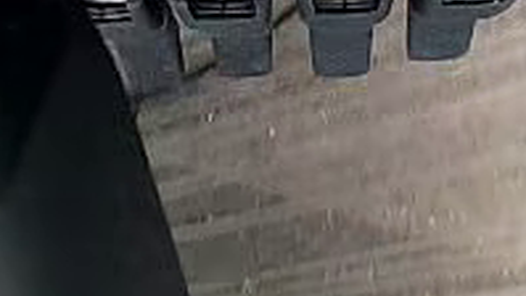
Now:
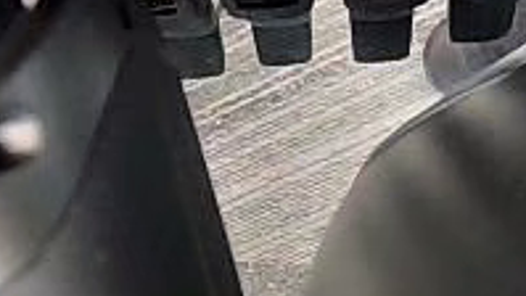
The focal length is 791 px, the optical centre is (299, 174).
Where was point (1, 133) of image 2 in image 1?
moved
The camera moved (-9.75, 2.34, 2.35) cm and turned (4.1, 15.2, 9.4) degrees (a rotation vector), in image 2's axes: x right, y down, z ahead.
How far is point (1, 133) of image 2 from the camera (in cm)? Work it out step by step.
In image 1: it moved, so can't triangulate
Estimated depth ≈ 5.1 cm
